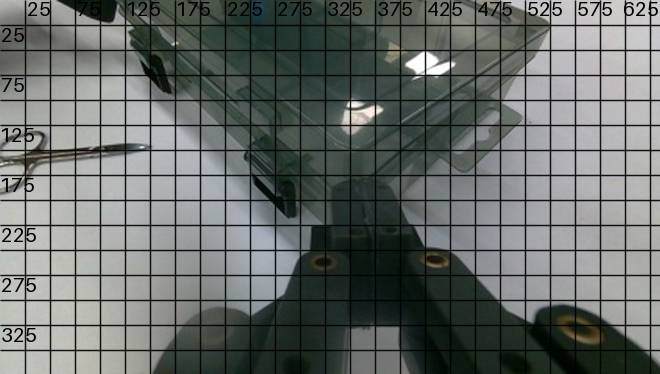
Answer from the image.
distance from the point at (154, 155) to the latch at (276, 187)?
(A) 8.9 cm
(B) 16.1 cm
(A) 8.9 cm
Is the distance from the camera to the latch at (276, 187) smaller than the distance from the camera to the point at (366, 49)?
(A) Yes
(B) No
(A) Yes
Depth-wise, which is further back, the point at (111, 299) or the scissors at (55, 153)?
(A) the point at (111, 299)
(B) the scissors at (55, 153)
(B) the scissors at (55, 153)
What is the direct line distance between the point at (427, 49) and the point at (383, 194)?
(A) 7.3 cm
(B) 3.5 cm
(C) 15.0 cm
(C) 15.0 cm
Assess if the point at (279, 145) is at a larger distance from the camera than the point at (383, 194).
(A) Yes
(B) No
(A) Yes
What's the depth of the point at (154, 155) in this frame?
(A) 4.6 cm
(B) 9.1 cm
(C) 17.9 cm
(C) 17.9 cm
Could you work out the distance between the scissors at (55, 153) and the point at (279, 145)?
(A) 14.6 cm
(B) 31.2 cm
(A) 14.6 cm
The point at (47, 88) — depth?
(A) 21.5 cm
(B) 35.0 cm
(A) 21.5 cm
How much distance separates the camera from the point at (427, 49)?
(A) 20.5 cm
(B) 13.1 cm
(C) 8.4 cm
(A) 20.5 cm
